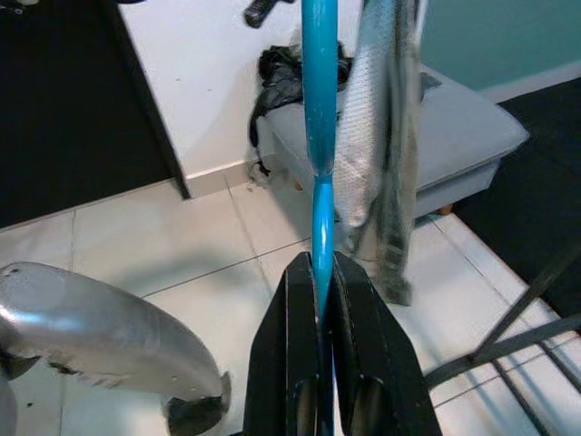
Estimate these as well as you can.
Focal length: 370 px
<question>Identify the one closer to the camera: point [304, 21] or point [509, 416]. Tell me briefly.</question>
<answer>Looks like point [304, 21].</answer>
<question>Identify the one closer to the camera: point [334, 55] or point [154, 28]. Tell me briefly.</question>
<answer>Looks like point [334, 55].</answer>
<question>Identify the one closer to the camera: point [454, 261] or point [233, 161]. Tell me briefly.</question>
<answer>Looks like point [454, 261].</answer>
